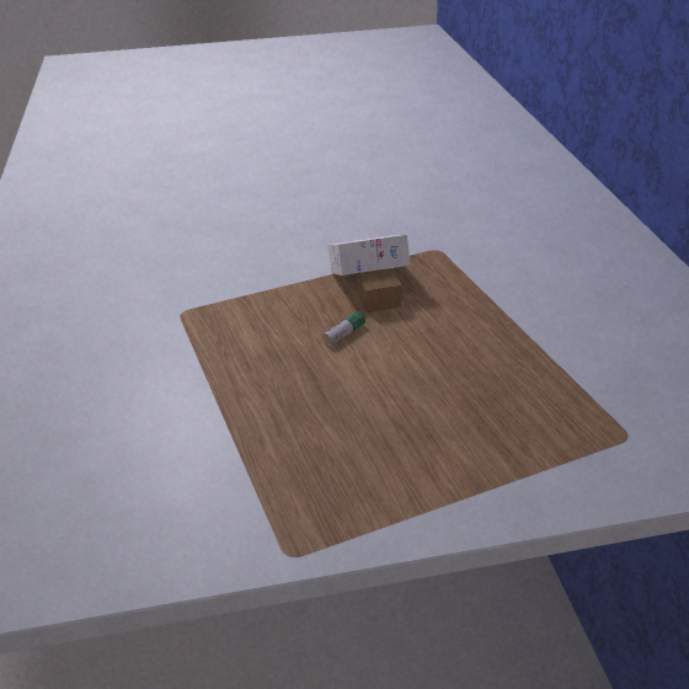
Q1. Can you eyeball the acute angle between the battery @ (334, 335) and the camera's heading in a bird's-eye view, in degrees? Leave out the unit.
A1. 44

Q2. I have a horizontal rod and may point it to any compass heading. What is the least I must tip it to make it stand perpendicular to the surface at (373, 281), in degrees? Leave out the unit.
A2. 90

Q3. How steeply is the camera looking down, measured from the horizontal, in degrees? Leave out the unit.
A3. 37

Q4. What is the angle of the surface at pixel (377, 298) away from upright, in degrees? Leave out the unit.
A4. 0

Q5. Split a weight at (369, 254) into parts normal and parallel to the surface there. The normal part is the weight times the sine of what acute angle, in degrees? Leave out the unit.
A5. 30

